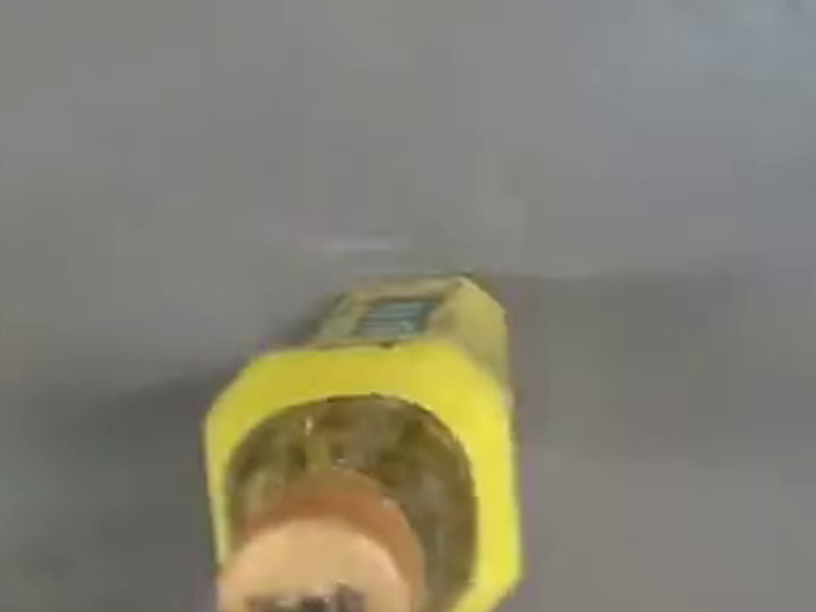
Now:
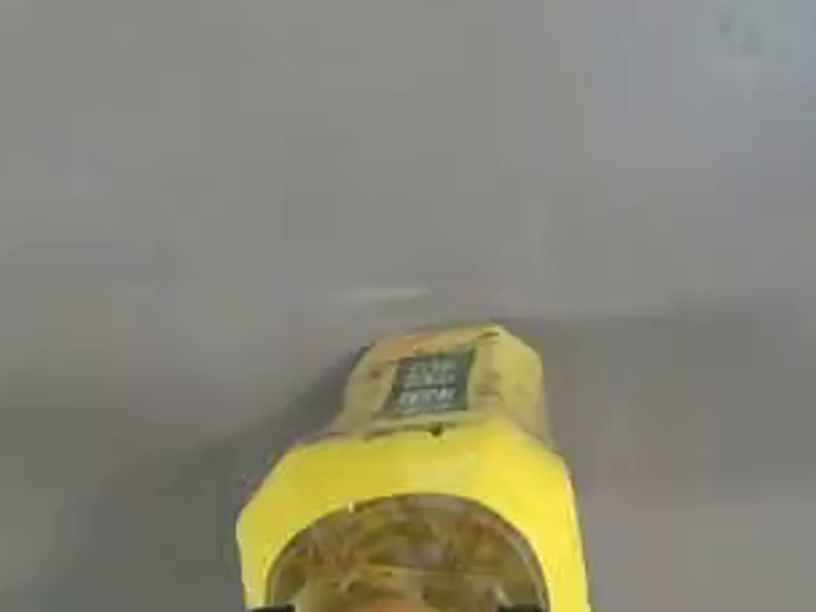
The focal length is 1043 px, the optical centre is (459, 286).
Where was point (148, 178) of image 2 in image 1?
[139, 125]
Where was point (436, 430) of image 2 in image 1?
[388, 345]
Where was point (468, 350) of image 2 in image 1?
[435, 294]
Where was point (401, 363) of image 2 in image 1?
[370, 303]
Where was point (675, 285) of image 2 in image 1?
[632, 251]
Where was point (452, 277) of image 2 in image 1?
[422, 233]
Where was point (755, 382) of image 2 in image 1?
[703, 346]
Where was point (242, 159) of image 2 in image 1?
[229, 111]
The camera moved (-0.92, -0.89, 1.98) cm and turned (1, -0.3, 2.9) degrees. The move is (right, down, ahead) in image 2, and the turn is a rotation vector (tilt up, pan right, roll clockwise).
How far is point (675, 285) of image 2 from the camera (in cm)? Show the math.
In image 1: (632, 251)
Lens distortion: small
With the camera's turn undone = (632, 251) rotated by (-1, 0.3, -2.9) degrees = (636, 260)
Shift in x = 636 - 675 = -39 px
Pixels from centre = 636 - 459 = 177 px
Depth = (focal length * move right - pixels from centre * move ahead) / shift = (1043 * (-0.92) - 177 * 1.98) / (-39) = (-959.56 - 350.46) / (-39) = -1310.02 / (-39) = 33.6 cm
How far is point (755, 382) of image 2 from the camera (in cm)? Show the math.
In image 1: (703, 346)
Lens distortion: small
With the camera's turn undone = (703, 346) rotated by (-1, 0.3, -2.9) degrees = (712, 352)
Shift in x = 712 - 755 = -43 px
Pixels from centre = 712 - 459 = 253 px
Depth = (focal length * move right - pixels from centre * move ahead) / shift = (1043 * (-0.92) - 253 * 1.98) / (-43) = (-959.56 - 500.94) / (-43) = -1460.5 / (-43) = 34.0 cm
